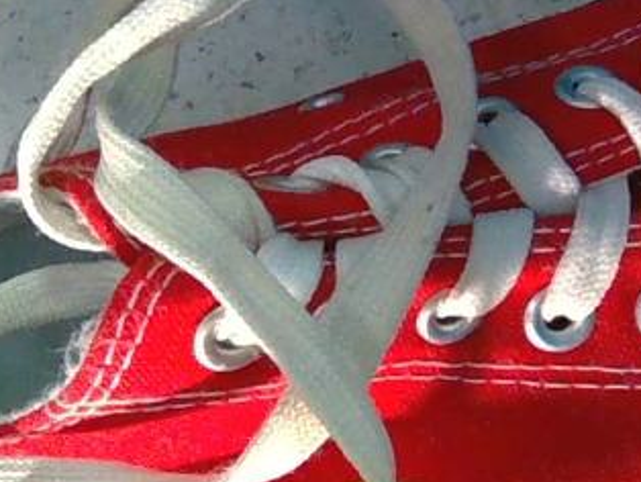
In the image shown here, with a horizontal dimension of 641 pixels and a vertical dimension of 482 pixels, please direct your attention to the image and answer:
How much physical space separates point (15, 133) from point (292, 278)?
12.9 centimetres

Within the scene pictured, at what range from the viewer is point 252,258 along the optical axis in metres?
0.089

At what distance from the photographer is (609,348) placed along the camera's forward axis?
0.108 m

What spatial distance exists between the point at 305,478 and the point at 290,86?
0.323ft

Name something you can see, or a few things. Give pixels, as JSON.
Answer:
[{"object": "long flat white lace", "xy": [335, 327]}]

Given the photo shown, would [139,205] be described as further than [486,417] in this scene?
No

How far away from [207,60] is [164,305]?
10.8cm

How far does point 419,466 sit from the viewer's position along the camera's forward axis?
0.375 ft

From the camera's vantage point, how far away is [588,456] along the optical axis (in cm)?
10.9

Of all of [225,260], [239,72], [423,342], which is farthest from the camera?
[239,72]

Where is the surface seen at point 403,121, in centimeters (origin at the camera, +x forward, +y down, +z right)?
(11.8, -1.8, 1.2)

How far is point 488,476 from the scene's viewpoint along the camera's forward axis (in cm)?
11.2

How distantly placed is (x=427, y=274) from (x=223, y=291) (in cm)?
2.9

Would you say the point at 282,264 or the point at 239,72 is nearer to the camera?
the point at 282,264

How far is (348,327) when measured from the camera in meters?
0.092

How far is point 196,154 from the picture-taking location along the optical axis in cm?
11.9

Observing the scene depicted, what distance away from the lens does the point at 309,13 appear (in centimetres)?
18.5

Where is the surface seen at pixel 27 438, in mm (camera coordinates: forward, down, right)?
(104, 25, -37)
